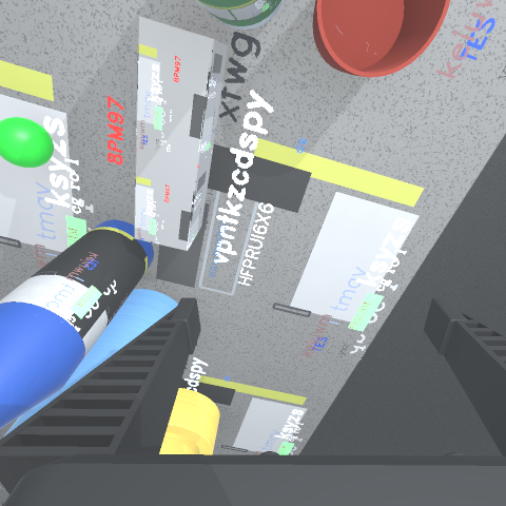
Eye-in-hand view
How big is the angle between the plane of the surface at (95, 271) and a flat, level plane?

90°

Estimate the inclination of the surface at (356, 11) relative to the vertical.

90°

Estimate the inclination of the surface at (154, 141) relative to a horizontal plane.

0°

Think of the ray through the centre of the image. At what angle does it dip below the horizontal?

59°

